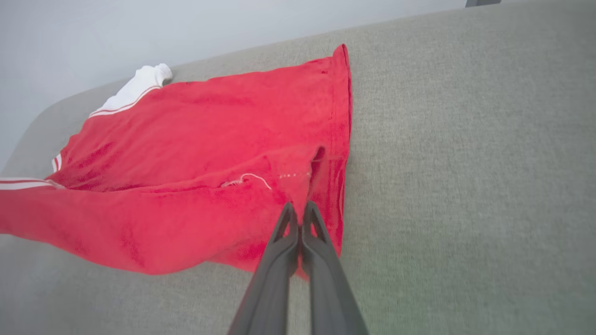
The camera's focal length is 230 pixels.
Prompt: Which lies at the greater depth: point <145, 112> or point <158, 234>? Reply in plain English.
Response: Point <145, 112> is deeper.

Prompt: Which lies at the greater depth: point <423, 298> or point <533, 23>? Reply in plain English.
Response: Point <533, 23> is deeper.

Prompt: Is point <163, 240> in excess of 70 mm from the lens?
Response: yes

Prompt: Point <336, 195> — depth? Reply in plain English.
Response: Roughly 197 mm from the viewpoint.

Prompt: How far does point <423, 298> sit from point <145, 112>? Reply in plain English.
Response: Roughly 391 mm in a straight line.

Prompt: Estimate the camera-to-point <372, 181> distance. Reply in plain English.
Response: Depth: 200 mm.

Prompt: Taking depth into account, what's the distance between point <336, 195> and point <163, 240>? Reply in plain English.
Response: ~146 mm

